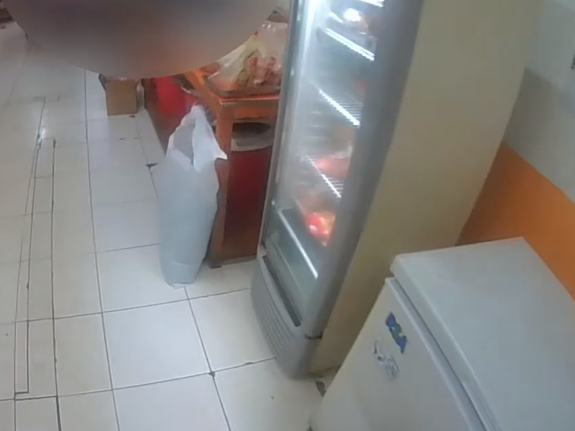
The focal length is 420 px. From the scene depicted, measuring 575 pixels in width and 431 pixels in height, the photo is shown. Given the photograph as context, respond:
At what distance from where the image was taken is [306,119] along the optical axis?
1.40 m

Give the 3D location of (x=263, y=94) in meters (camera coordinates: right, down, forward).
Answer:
(-0.083, -0.478, 1.607)

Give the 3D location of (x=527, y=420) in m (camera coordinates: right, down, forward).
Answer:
(0.469, 0.360, 0.607)

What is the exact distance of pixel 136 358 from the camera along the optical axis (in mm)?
1497

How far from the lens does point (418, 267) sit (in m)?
0.88

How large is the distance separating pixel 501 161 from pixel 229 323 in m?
1.25

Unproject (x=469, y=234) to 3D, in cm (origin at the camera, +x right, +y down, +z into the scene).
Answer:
(60.0, 5.6, 126.2)

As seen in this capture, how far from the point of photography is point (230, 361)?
1.58 m

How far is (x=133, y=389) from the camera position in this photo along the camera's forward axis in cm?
138.7

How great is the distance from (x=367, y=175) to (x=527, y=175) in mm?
540

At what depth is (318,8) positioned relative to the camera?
1.16 metres

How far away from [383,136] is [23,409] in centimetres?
149.0

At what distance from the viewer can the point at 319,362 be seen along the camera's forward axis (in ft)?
4.96

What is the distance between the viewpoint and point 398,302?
937mm

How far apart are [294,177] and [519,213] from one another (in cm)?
81.0

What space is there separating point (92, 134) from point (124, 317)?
1.63 m

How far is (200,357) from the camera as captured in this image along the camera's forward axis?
1.56 metres
